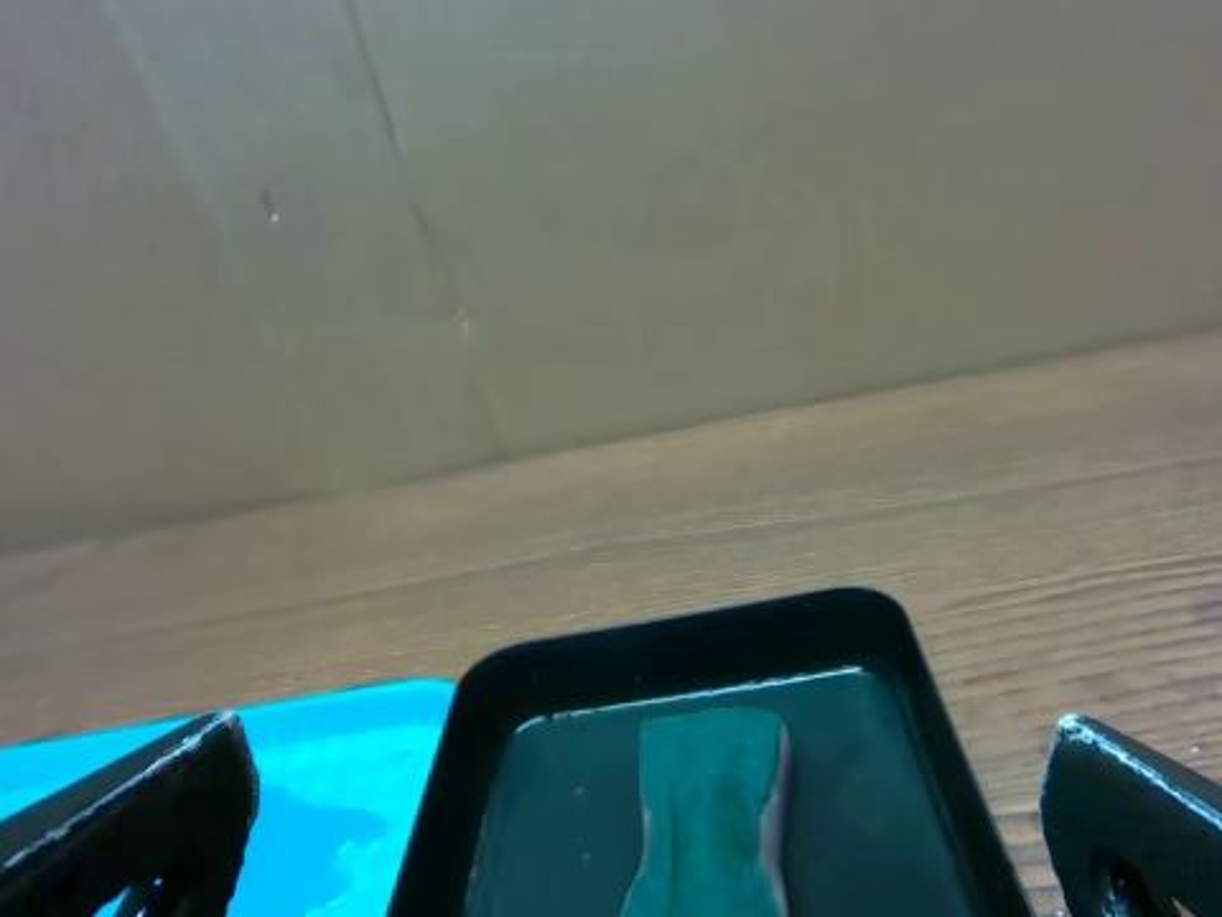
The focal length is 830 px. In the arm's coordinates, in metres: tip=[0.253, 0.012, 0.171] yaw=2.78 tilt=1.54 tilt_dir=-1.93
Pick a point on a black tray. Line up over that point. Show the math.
Black tray: at (558, 811)
Going straight down, the gripper lands: below the picture
Error right in the picture ~ -0.078 m
Error up in the picture ~ 0.160 m
Picture right, in the arm's axes = (cos(yaw), sin(yaw)) = (cos(2.78), sin(2.78)) = (-0.935, 0.354)
Picture up, in the arm's axes = (-sin(yaw), cos(yaw)) = (-0.354, -0.935)
Move = error right * picture right + error up * picture up = -0.078 * (-0.935, 0.354) + 0.160 * (-0.354, -0.935) = (0.016, -0.177) m
Target = tip + move = (0.253, 0.012) + (0.016, -0.177) = (0.269, -0.165) m
Distance to move = sqrt(0.016**2 + (-0.177)**2) = 0.178 m
Already lined up (within 0.02 m)? 0.178 >= 0.02, so no
